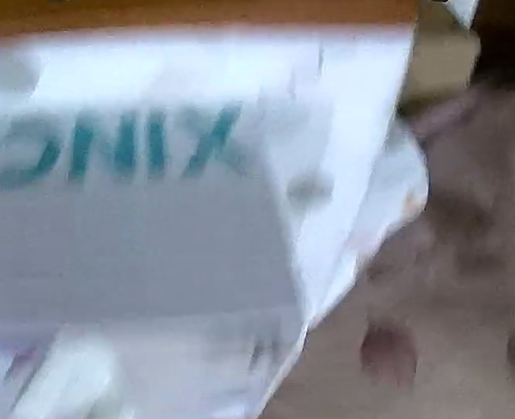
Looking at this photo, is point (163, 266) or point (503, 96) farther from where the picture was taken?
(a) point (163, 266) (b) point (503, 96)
(b) point (503, 96)
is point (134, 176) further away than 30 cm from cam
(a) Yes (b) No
(b) No
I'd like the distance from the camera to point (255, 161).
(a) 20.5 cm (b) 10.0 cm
(a) 20.5 cm
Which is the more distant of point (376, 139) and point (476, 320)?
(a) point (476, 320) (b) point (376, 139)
(a) point (476, 320)
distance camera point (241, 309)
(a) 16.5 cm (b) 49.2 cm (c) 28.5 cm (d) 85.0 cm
(a) 16.5 cm
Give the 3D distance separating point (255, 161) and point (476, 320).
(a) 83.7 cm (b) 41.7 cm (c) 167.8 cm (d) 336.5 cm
(b) 41.7 cm
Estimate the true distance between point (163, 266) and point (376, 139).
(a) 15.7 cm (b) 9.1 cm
(a) 15.7 cm
